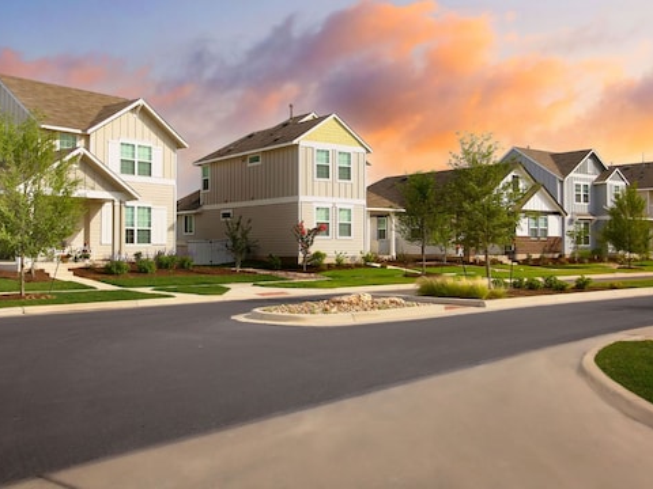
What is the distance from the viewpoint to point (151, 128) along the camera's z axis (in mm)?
34380

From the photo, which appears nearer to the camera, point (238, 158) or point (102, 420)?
point (102, 420)

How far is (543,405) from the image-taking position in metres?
7.44

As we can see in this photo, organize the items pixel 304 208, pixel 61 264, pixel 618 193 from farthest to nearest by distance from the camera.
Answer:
1. pixel 618 193
2. pixel 304 208
3. pixel 61 264

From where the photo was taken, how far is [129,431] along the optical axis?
661 cm

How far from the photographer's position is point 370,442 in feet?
20.0

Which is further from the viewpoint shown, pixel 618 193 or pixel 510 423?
pixel 618 193

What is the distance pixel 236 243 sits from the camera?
35.2m

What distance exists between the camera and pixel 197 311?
18312 mm

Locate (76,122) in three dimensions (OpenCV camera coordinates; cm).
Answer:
(-1175, -574, 3203)

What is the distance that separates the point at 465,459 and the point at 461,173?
2002cm

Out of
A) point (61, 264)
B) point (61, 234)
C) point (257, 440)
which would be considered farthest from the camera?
point (61, 264)

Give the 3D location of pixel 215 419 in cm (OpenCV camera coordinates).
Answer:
(-115, 181, 700)

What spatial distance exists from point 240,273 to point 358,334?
19.5 m

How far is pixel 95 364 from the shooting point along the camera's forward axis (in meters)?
10.3

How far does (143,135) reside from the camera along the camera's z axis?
1338 inches

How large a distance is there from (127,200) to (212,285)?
6806mm

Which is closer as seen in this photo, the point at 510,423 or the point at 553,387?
the point at 510,423

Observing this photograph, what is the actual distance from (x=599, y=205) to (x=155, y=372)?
178 ft

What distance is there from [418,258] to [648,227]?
55.4 ft

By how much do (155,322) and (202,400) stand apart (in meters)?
8.37

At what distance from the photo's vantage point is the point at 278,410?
7.32m

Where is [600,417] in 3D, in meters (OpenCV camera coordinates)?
(2.86, 1.81, 6.90)
